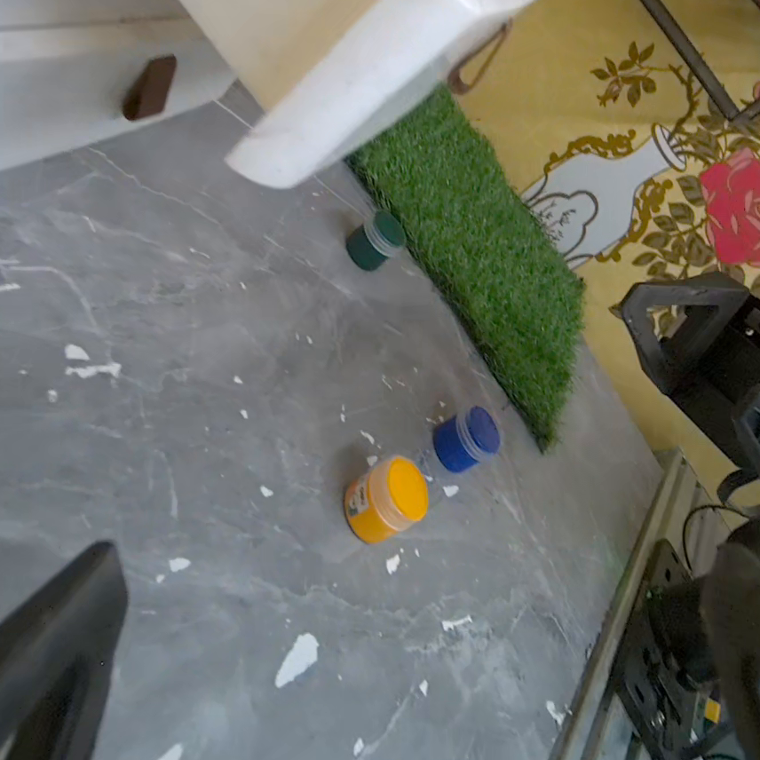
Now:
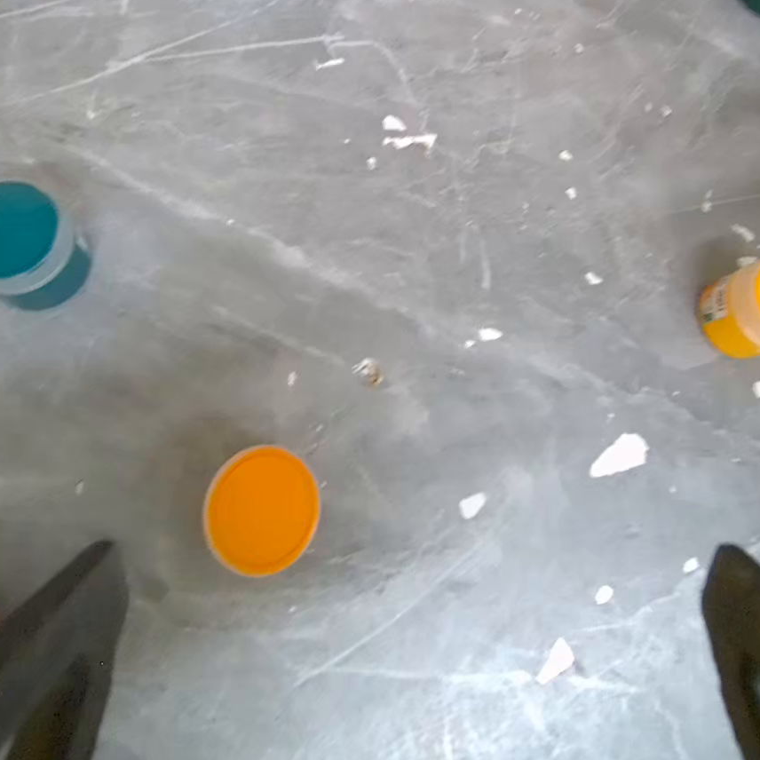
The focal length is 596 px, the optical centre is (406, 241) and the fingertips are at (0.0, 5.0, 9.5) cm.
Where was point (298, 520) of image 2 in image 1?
out of view
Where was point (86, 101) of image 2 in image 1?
out of view
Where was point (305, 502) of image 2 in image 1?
out of view
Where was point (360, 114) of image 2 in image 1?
[38, 344]
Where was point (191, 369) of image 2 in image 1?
out of view
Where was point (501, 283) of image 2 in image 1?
[188, 509]
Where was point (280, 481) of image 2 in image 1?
out of view
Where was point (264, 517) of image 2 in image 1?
out of view
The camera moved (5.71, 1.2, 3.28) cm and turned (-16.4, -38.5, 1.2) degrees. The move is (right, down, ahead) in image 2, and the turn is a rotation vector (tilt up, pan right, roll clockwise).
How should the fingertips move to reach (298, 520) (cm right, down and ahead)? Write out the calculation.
Match in image 1: out of view, so can't triangulate
Depth by eye: about 17.3 cm
Right of the camera: about -3.1 cm
Down from the camera: about 7.6 cm
Offset = (right, down, depth) - fingertips = (-3.1, 7.6, 17.3) - (0.0, 5.0, 9.5) = (-3.1, 2.6, 7.8) cm
Between the fingers? no
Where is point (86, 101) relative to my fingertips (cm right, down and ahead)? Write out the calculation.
Match in image 1: out of view, so can't triangulate
Depth by eye: about 23.9 cm
Right of the camera: about -12.9 cm
Down from the camera: about -5.2 cm
Offset = (right, down, depth) - fingertips = (-12.9, -5.2, 23.9) - (0.0, 5.0, 9.5) = (-12.9, -10.2, 14.4) cm
Between the fingers? no
